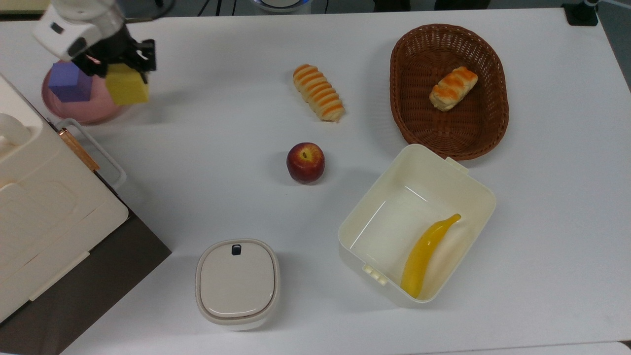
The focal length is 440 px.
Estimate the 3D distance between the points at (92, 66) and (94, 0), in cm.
21.0
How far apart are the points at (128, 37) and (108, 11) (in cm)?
9.1
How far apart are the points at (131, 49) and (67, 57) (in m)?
0.124
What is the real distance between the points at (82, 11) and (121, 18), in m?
0.071
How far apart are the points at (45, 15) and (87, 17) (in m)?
0.066
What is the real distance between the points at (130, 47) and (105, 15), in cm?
10.9
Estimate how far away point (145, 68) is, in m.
0.800
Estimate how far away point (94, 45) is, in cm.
67.8
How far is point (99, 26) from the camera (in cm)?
63.6
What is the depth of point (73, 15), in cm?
60.6
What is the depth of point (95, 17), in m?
0.618
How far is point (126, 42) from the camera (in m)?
0.712
